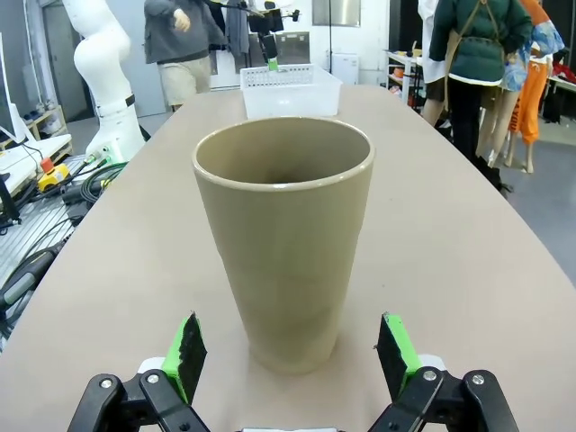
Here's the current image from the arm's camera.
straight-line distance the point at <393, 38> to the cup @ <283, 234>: 163.9 in
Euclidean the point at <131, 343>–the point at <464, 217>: 15.0 in
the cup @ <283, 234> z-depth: 5.1 in
